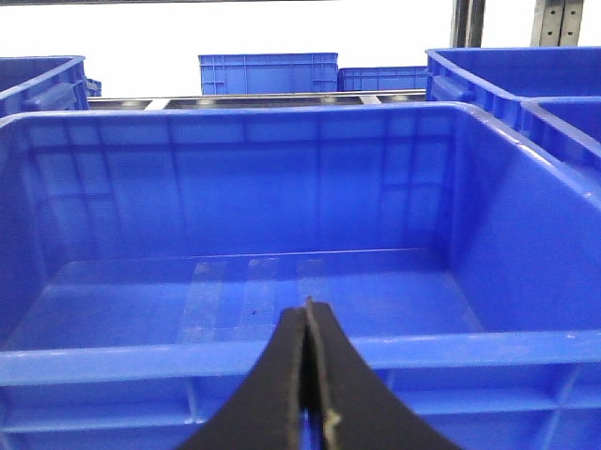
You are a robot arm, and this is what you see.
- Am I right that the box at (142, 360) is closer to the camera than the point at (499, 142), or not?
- Yep
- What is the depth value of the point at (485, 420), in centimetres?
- 19.2 cm
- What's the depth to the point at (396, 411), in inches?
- 2.8 in
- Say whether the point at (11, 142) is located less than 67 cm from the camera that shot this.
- Yep
